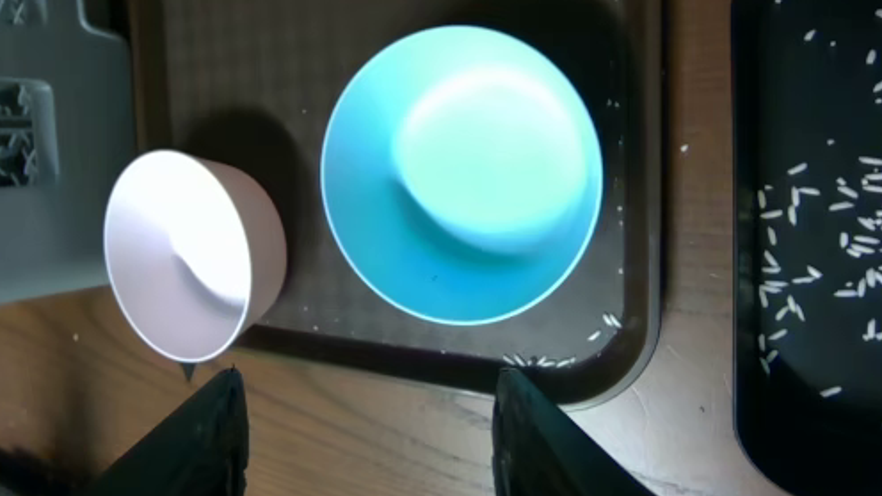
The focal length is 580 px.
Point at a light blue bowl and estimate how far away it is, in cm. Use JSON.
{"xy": [461, 157], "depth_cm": 26.9}
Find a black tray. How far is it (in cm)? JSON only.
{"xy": [287, 8], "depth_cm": 31.7}
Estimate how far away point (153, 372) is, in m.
0.42
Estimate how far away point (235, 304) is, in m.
0.36
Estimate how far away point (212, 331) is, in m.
0.35
